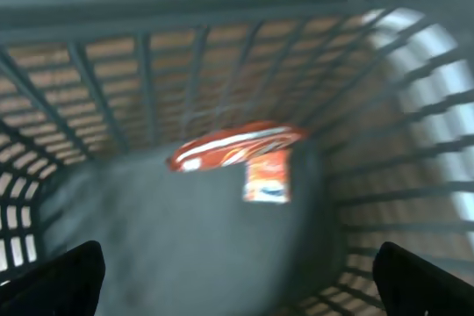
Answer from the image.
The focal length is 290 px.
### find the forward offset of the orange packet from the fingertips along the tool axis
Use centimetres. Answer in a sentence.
That'd be 23.3 cm.

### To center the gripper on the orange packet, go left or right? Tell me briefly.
Right, that's it.

